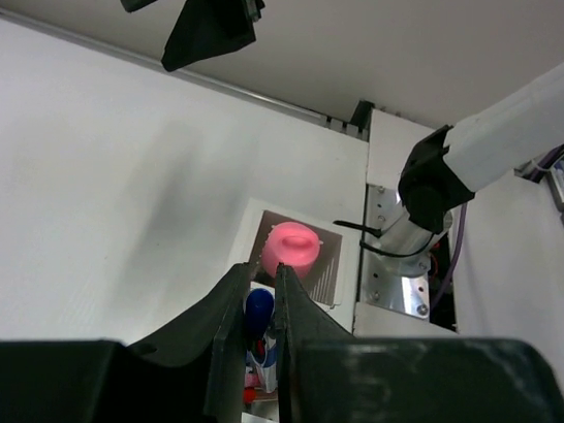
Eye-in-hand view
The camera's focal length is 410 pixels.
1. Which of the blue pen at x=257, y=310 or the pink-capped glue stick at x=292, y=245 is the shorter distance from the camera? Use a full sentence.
The blue pen at x=257, y=310 and the pink-capped glue stick at x=292, y=245 differ in depth, and the closer of them is the blue pen.
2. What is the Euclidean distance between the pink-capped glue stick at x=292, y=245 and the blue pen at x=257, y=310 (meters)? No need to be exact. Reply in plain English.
Straight-line distance, the pink-capped glue stick at x=292, y=245 to the blue pen at x=257, y=310: 0.19 m.
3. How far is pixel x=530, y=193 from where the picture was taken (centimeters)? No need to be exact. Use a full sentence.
The range from the camera to pixel x=530, y=193 is 70 cm.
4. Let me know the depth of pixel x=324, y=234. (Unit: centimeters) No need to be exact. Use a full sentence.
Pixel x=324, y=234 sits 37 cm from the camera.
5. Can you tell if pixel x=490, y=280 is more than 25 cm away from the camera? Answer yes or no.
yes
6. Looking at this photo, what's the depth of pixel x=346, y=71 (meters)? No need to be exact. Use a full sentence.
The distance from the camera to pixel x=346, y=71 is 0.71 m.
